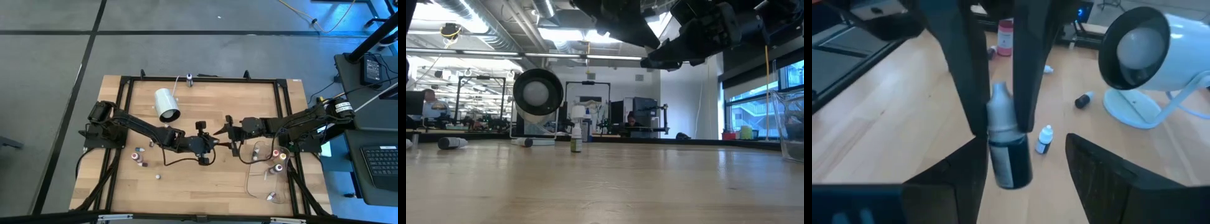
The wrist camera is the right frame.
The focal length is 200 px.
Determine whether the small dark dropper bottle at pixel (1008, 144) is positioned to the right of the gripper in the frame.
(1) No (2) Yes
Answer:
(1) No
Work out how far the small dark dropper bottle at pixel (1008, 144) is from the camera's viewpoint.
(1) 5.2 centimeters (2) 9.2 centimeters (3) 2.9 centimeters
Answer:
(2) 9.2 centimeters
